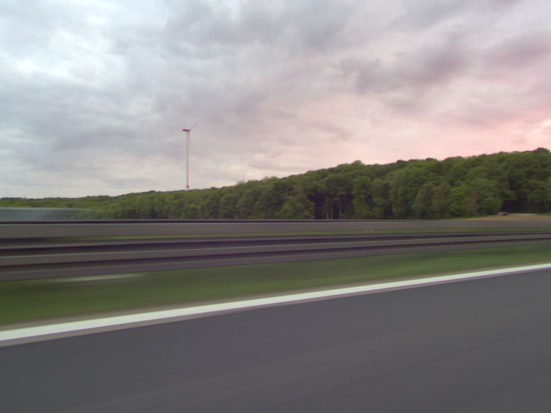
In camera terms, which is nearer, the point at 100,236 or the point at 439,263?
the point at 100,236

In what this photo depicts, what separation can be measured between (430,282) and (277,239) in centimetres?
383

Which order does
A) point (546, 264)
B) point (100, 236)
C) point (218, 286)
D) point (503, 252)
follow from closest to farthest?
point (100, 236)
point (218, 286)
point (546, 264)
point (503, 252)

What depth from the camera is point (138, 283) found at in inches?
244

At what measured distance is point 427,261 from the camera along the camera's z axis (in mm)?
10199

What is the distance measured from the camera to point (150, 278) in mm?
6249

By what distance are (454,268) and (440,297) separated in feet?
11.2

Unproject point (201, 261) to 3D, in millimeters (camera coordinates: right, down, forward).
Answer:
(-1264, 890, 6498)

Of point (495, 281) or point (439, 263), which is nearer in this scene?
point (495, 281)

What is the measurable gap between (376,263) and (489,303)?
10.4 ft

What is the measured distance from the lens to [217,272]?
24.3 ft

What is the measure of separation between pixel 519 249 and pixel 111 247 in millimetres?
13020

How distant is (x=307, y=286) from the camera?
7278mm

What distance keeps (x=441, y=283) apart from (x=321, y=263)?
2611 mm

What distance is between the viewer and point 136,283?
6.79 m

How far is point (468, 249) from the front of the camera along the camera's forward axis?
12.0 metres

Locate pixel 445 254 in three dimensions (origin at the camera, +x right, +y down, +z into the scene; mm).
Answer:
(4676, 1271, 11253)

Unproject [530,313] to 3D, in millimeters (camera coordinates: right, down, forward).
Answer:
(3793, 1535, 6203)

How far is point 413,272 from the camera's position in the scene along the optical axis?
9101 mm

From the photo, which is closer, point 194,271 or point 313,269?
point 194,271

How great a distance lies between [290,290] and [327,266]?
6.80ft

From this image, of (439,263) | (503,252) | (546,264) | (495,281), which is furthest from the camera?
(503,252)

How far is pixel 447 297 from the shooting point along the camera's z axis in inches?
275
